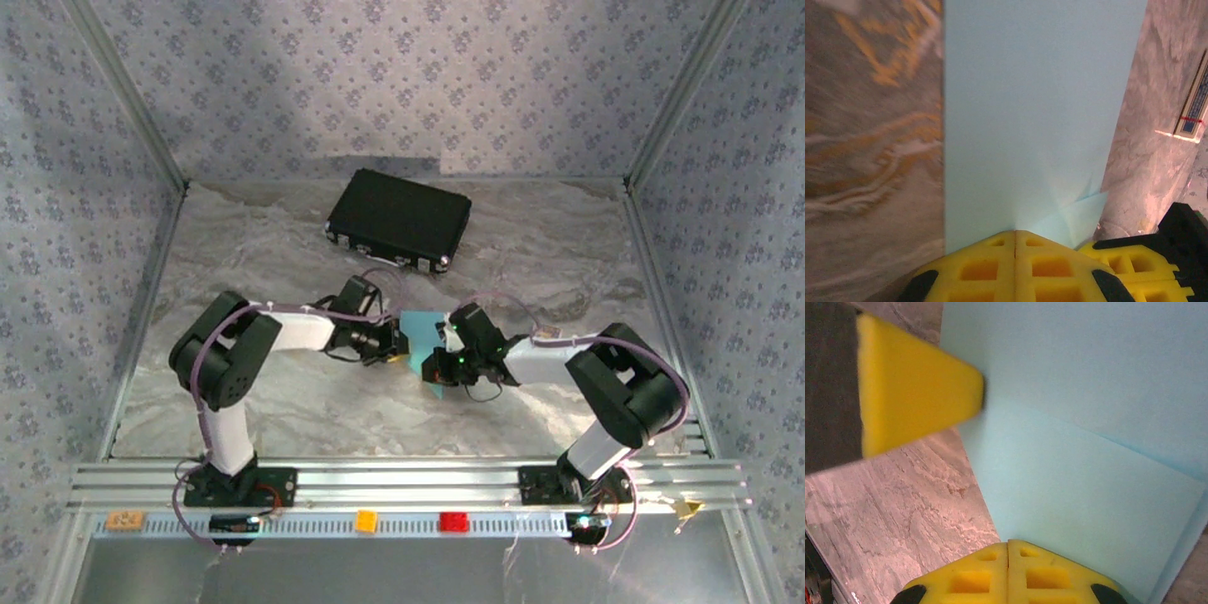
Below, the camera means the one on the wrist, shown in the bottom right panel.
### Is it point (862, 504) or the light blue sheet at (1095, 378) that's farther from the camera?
Point (862, 504).

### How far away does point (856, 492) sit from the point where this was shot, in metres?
About 0.193 metres.

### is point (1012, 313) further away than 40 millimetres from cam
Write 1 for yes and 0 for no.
1

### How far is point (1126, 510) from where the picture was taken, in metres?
About 0.067 metres.

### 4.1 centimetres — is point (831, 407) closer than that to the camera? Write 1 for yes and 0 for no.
0

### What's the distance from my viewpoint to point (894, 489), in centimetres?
About 15.1 centimetres.

